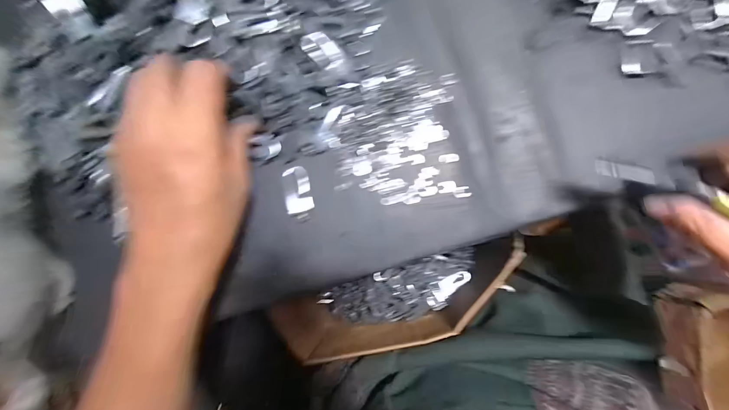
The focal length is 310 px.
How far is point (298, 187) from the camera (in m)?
0.242
